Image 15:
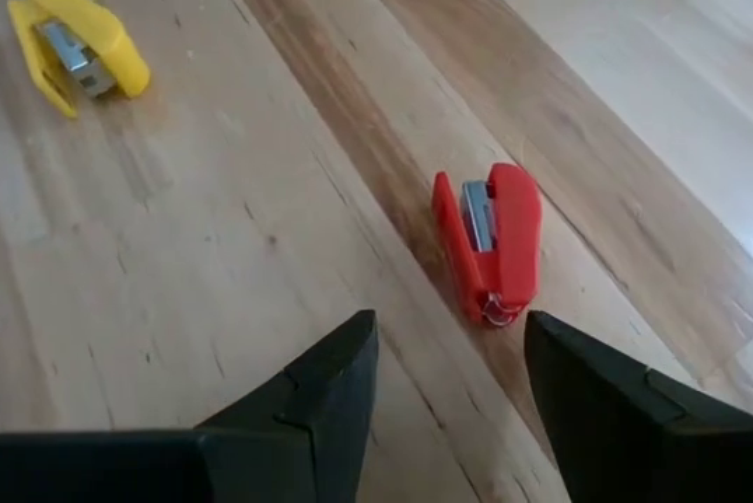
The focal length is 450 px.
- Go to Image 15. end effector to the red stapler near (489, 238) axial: 0.3 in
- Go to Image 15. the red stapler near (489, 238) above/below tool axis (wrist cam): up 0.8 in
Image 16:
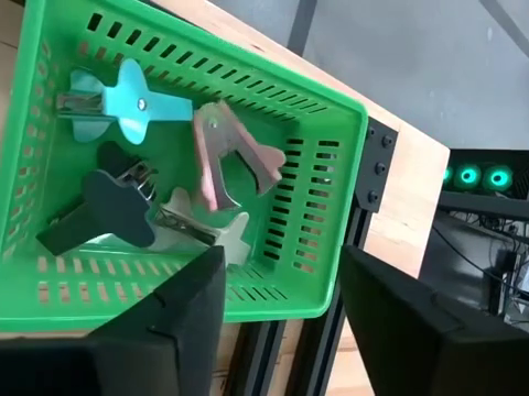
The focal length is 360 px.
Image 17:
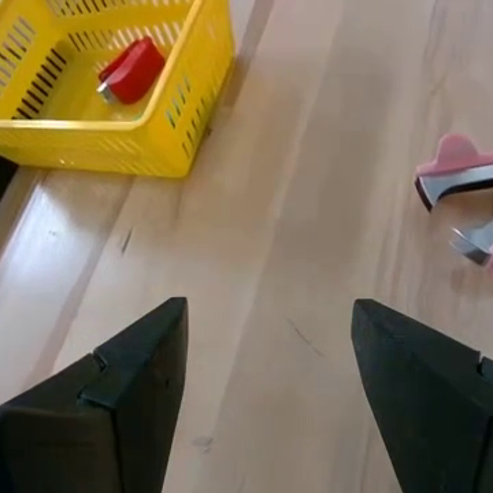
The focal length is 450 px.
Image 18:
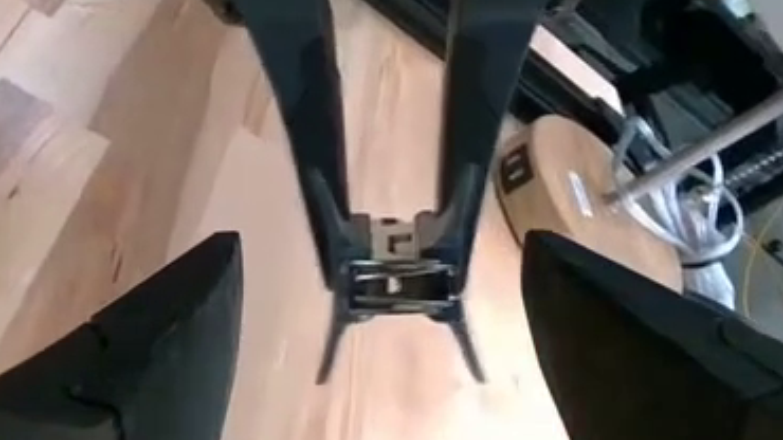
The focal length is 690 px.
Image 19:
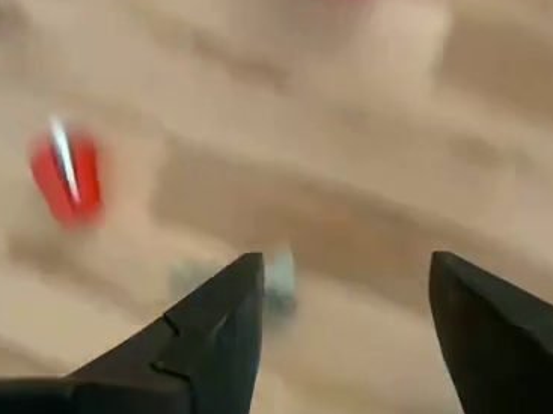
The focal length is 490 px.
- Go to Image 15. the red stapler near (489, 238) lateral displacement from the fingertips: right 0.3 in
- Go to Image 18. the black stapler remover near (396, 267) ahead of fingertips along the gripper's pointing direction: 1.1 in
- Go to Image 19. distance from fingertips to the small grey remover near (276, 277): 4.9 in
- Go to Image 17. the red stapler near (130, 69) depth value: 10.2 in
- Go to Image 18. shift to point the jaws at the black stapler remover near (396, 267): right 0.1 in, down 0.7 in
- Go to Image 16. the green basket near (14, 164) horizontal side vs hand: left
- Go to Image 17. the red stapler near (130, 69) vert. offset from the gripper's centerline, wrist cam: up 2.7 in
